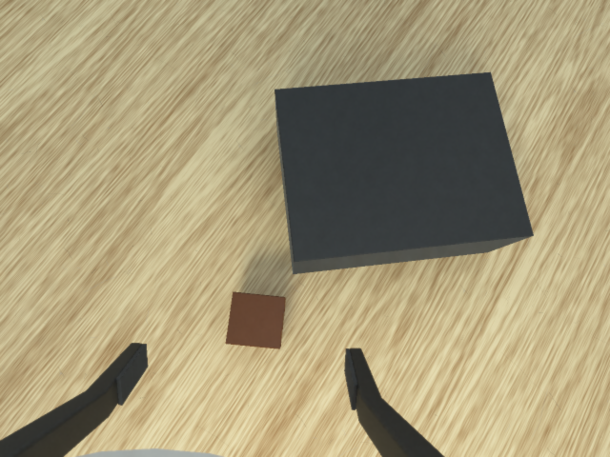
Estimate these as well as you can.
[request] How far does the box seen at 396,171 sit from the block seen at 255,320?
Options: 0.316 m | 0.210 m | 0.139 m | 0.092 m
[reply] 0.139 m
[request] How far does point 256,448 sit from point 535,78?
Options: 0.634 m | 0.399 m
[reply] 0.399 m
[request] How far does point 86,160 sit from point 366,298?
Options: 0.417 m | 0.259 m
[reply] 0.259 m
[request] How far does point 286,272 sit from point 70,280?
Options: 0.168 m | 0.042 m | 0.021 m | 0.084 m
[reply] 0.168 m
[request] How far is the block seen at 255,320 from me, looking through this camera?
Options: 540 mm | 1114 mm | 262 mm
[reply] 262 mm
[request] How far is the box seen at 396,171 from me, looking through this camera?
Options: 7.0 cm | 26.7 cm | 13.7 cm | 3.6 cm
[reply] 26.7 cm
